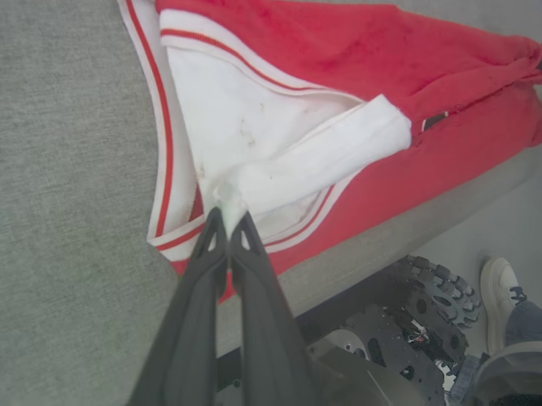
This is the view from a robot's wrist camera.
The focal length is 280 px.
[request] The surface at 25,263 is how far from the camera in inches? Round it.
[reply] 4 inches
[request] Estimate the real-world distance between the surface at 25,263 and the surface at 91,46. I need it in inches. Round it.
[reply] 5 inches
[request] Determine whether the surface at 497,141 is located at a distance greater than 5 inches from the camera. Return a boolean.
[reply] True
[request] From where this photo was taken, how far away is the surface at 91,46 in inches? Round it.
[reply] 5 inches
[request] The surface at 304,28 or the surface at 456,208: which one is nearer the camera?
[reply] The surface at 304,28
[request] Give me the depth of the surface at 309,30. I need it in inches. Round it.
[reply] 7 inches
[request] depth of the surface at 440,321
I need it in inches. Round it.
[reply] 21 inches
